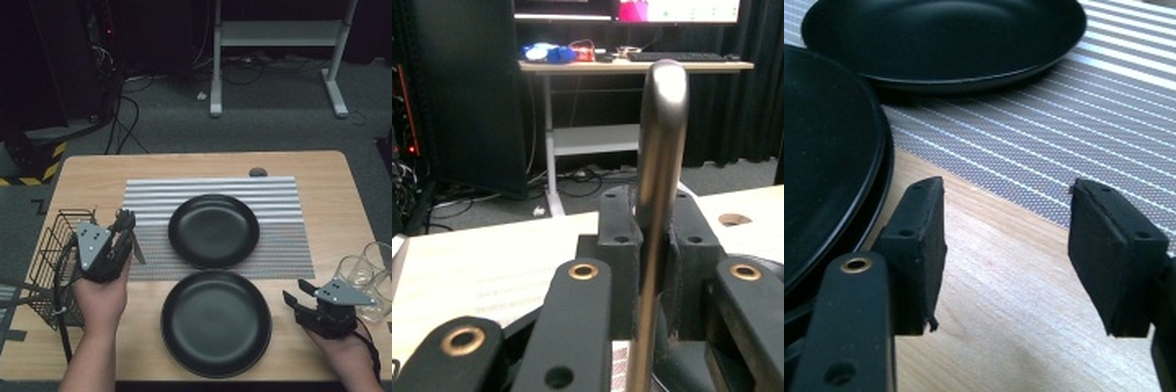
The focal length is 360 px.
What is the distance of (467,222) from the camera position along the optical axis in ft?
5.602

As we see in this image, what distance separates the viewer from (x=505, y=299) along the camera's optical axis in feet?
1.206

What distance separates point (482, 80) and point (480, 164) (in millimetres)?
399

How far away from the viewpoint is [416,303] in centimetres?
36.7

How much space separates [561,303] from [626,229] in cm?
2.7

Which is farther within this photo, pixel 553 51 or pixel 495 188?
pixel 495 188

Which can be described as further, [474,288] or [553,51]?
[553,51]

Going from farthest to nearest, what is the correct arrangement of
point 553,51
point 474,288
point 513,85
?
1. point 513,85
2. point 553,51
3. point 474,288

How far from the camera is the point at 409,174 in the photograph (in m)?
1.616

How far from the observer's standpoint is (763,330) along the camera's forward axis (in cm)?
5.5

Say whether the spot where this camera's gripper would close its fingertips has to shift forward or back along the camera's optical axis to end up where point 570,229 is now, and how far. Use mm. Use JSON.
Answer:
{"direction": "forward", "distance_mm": 374}

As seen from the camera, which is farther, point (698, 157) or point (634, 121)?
point (698, 157)

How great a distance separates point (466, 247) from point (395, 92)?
1488 mm

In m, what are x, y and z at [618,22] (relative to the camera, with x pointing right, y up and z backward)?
(0.142, 0.808, -1.640)

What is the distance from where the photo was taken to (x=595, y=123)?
1945 millimetres

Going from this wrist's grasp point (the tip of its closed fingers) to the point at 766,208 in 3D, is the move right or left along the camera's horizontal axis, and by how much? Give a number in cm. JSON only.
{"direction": "right", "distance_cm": 26.1}

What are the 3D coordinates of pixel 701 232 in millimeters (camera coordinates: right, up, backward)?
(27, -9, -82)

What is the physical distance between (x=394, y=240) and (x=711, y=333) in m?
0.099

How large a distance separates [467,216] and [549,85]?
0.741 metres

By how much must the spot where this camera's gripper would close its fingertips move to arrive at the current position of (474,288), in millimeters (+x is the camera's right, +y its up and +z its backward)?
(-137, -90, -272)

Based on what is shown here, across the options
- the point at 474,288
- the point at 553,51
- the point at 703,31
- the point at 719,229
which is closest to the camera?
the point at 474,288

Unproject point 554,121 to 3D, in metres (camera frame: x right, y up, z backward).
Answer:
(-0.173, 0.392, -1.890)

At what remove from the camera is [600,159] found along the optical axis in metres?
2.196

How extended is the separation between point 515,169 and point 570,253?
1266mm

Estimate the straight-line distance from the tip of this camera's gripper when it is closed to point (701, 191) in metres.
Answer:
1.976

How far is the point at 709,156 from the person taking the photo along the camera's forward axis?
235.1 centimetres

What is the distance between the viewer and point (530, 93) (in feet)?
5.839
